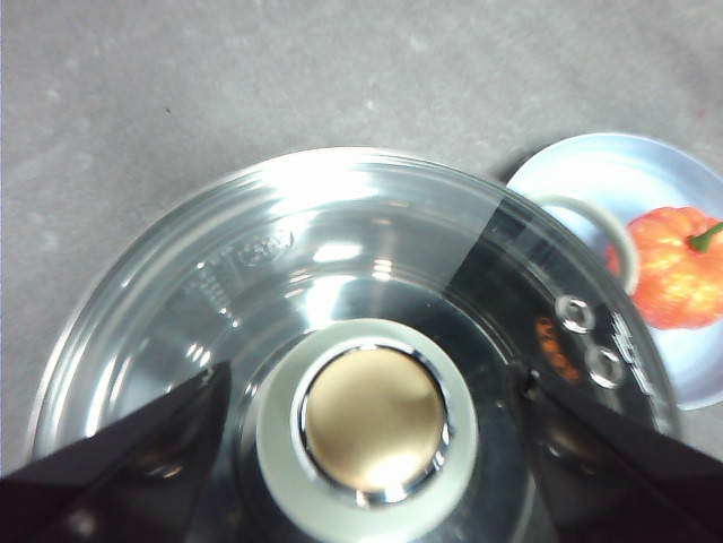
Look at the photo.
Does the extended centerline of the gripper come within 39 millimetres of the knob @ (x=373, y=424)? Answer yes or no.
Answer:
Yes
